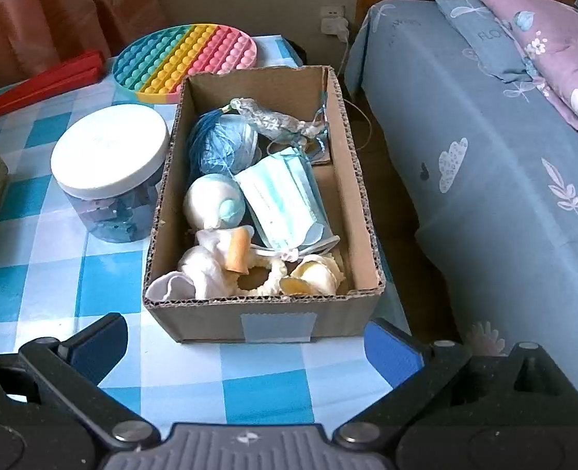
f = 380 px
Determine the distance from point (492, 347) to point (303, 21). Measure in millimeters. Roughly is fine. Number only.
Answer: 1104
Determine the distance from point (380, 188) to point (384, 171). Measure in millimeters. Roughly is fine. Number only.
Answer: 64
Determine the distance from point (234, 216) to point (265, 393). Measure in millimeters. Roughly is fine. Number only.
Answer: 124
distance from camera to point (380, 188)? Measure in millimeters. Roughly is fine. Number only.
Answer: 1067
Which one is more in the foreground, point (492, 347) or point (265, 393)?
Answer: point (265, 393)
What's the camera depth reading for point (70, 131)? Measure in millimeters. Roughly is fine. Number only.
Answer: 281
